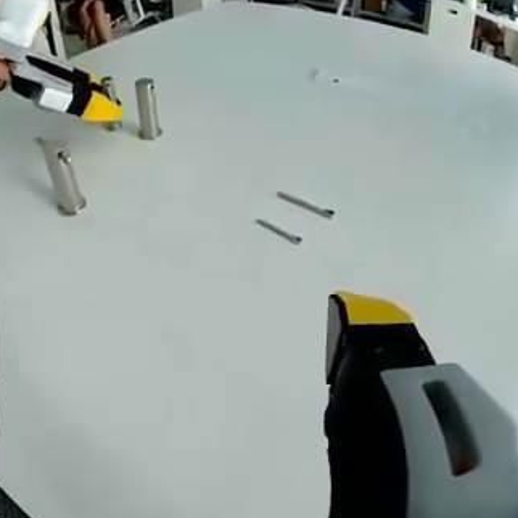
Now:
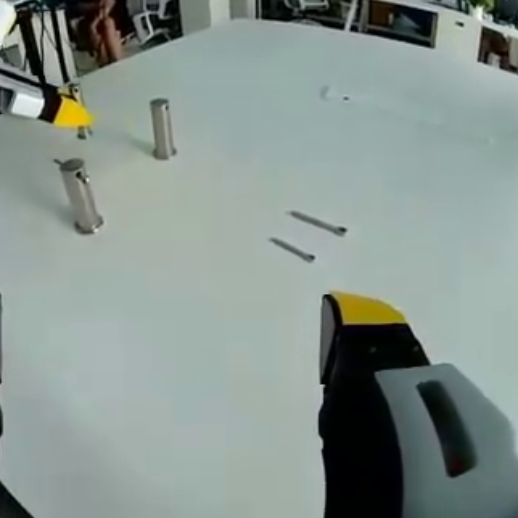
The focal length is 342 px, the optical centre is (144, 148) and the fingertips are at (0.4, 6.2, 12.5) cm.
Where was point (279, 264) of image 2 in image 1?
[266, 247]
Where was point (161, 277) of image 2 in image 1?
[145, 260]
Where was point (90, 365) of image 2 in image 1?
[75, 353]
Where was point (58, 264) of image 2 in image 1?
[43, 248]
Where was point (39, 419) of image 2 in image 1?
[27, 410]
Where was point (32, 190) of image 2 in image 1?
[17, 172]
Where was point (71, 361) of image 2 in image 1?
[56, 348]
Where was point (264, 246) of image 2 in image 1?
[251, 229]
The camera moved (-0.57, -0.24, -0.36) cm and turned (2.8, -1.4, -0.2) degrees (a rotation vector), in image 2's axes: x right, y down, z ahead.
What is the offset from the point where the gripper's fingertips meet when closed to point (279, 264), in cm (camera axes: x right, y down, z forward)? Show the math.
Same point in image 1: (266, 247)
Lens distortion: too large to triangulate
Estimated depth ≈ 22.9 cm
Right of the camera ≈ 10.0 cm
Down from the camera ≈ 8.6 cm
Offset = (right, down, depth) − fingertips = (10.0, 8.6, 22.9) − (0.4, 6.2, 12.5) = (9.6, 2.4, 10.4) cm
Would the fingertips close on that exact spot? no
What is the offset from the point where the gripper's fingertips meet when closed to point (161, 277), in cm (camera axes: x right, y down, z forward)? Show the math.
Same point in image 1: (145, 260)
Lens distortion: small
Corrected for the turn = (145, 260) rotated by (-2.8, 1.4, 0.2) degrees = (153, 279)
Disparity in x = 153 − 161 = -8 px, too small to triangulate
Estimated depth ≈ 23.7 cm
Right of the camera ≈ 1.3 cm
Down from the camera ≈ 9.4 cm
Offset = (right, down, depth) − fingertips = (1.3, 9.4, 23.7) − (0.4, 6.2, 12.5) = (0.9, 3.2, 11.2) cm
Would the fingertips close on that exact spot? no
